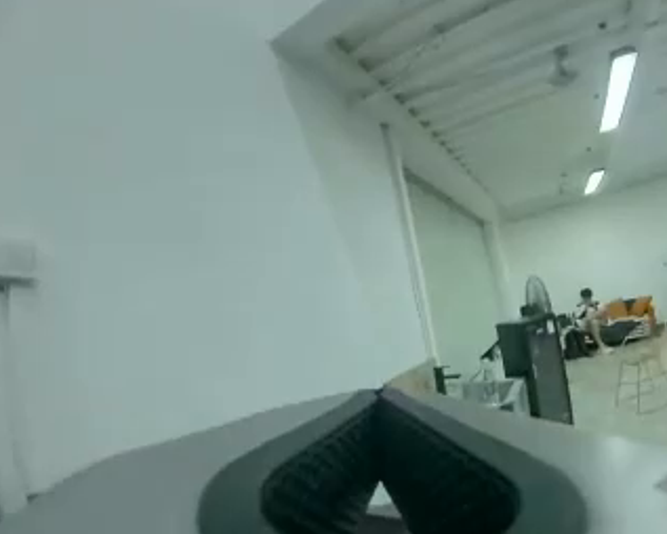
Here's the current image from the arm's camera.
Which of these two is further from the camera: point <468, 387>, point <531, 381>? Point <531, 381>.
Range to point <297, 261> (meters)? Around 1.23 metres.
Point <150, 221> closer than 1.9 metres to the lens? Yes.
